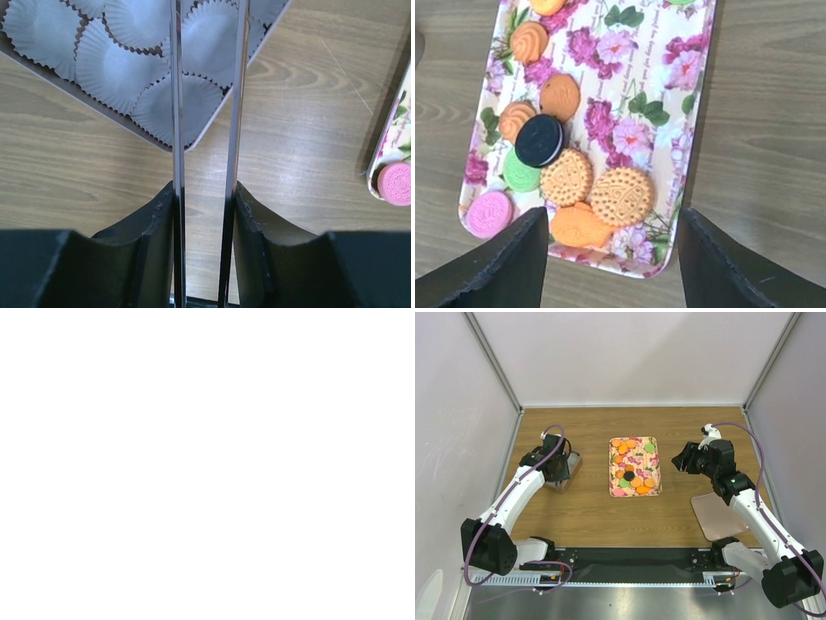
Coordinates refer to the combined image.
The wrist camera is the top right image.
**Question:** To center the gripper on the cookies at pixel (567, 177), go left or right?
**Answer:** left

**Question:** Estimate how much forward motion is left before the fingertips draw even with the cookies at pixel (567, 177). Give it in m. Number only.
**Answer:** 0.146

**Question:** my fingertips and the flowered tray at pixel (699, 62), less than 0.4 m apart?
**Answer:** Yes.

